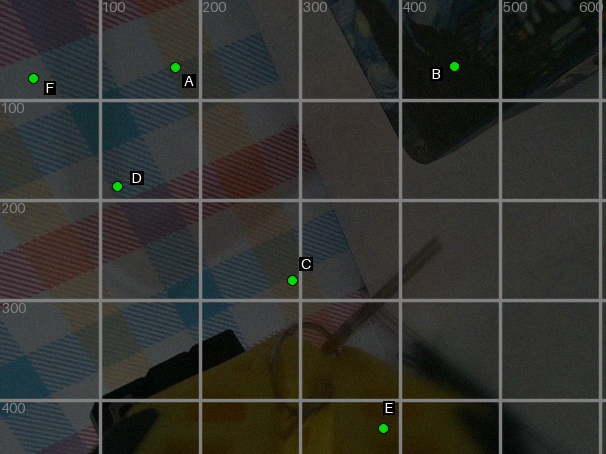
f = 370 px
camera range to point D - 63.9 centimetres.
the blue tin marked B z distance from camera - 12.2 centimetres.
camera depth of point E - 5.8 centimetres.
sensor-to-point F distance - 58.9 centimetres.
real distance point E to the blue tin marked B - 11.3 centimetres.
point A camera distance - 63.1 centimetres.
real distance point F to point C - 55.5 centimetres.
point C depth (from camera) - 73.1 centimetres.
